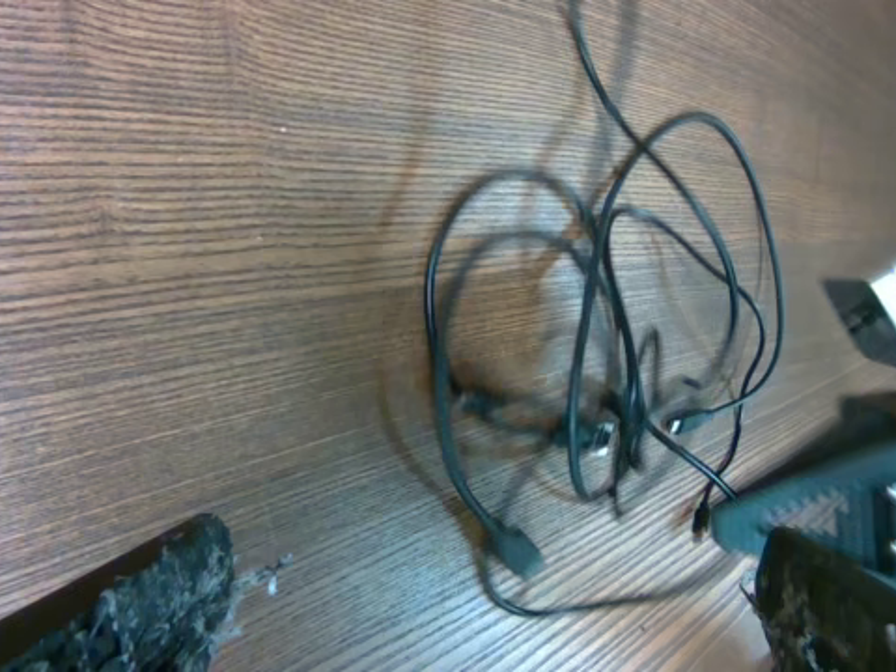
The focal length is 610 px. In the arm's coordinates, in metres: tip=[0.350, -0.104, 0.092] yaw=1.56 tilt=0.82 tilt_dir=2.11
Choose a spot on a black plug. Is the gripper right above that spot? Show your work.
Black plug: at (512, 544)
Going straight down, the gripper lands at: (246, 434)
Offset right in the picture ≈ 0.112 m
Offset up in the picture ≈ -0.064 m
Picture right, in the arm's axes = (cos(yaw), sin(yaw)) = (cos(1.56), sin(1.56)) = (0.011, 1.000)
Picture up, in the arm's axes = (-sin(yaw), cos(yaw)) = (-1.000, 0.011)
Move = offset right × picture right + offset up × picture up = 0.112 × (0.011, 1.000) + (-0.064) × (-1.000, 0.011) = (0.065, 0.111) m
Goal = tip + move = (0.350, -0.104) + (0.065, 0.111) = (0.415, 0.007) m
Distance to move = √(0.065² + 0.111²) = 0.129 m
Lined up (within 0.02 m)? 0.129 ≥ 0.02, so no
